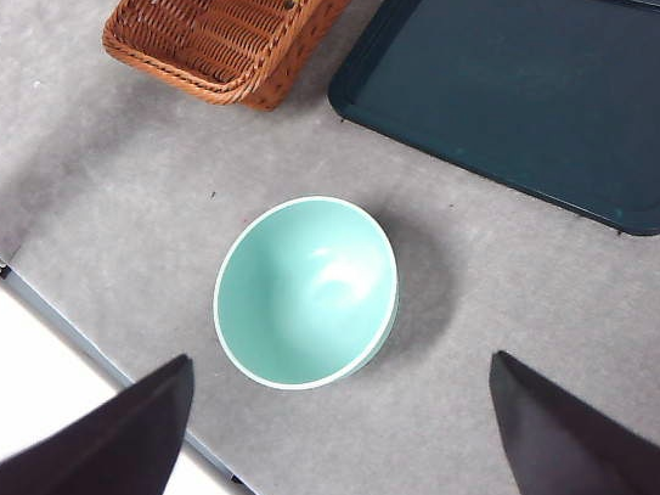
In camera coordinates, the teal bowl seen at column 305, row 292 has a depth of 38.6 centimetres.
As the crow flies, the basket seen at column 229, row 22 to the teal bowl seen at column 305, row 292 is 28.3 centimetres.
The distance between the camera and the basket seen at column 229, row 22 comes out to 51.2 centimetres.
